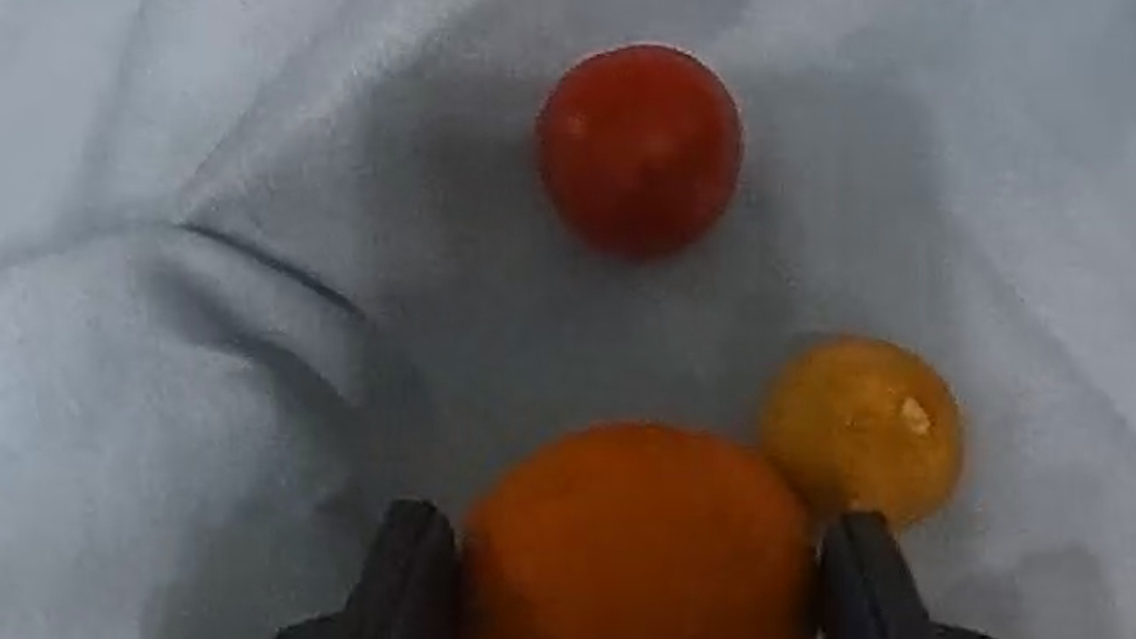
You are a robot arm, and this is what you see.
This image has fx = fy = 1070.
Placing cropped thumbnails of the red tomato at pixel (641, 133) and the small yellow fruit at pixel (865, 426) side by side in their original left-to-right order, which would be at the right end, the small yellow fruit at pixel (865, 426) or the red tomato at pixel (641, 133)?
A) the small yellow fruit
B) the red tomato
A
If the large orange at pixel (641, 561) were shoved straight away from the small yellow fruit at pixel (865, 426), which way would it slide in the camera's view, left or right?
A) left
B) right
A
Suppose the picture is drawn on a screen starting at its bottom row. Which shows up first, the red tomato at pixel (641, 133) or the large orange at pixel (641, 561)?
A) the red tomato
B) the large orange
B
